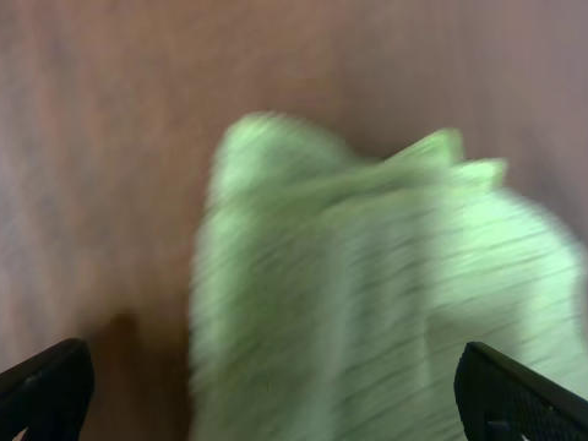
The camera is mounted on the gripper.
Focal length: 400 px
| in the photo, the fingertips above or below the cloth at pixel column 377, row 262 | below |
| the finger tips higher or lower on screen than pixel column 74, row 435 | higher |
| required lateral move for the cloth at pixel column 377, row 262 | right |
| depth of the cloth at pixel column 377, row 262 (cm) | 14.7 |
